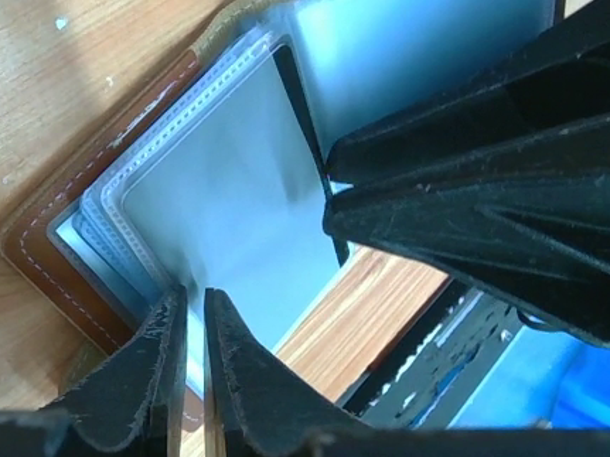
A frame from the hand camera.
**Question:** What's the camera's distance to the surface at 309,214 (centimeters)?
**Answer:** 17.3 cm

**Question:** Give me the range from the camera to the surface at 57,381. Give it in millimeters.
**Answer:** 138 mm

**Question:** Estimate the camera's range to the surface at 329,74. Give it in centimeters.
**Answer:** 15.5 cm

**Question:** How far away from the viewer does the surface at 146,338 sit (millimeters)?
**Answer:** 104 mm

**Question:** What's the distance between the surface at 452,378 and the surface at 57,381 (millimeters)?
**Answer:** 294 mm

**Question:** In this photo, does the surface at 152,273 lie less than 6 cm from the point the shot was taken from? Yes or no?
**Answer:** No

